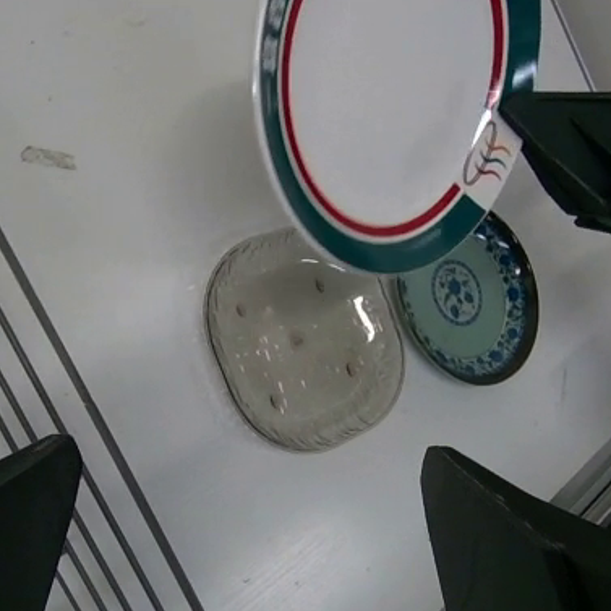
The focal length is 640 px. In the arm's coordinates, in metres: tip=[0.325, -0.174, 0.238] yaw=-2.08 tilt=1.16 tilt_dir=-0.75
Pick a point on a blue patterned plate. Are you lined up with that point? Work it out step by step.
Blue patterned plate: pixel (472, 303)
Where the gripper would land, going straight down: (61, 490)
Offset right in the picture: about 0.306 m
Offset up in the picture: about 0.155 m
Picture right, in the arm's axes = (cos(yaw), sin(yaw)) = (cos(-2.08), sin(-2.08)) = (-0.487, -0.873)
Picture up, in the arm's axes = (-sin(yaw), cos(yaw)) = (0.873, -0.487)
Move = offset right * picture right + offset up * picture up = 0.306 * (-0.487, -0.873) + 0.155 * (0.873, -0.487) = (-0.014, -0.343) m
Goal = tip + move = (0.325, -0.174) + (-0.014, -0.343) = (0.311, -0.517) m
Length of the move = sqrt((-0.014)^2 + (-0.343)^2) = 0.343 m
Lined up (within 0.02 m)? 0.343 >= 0.02, so no
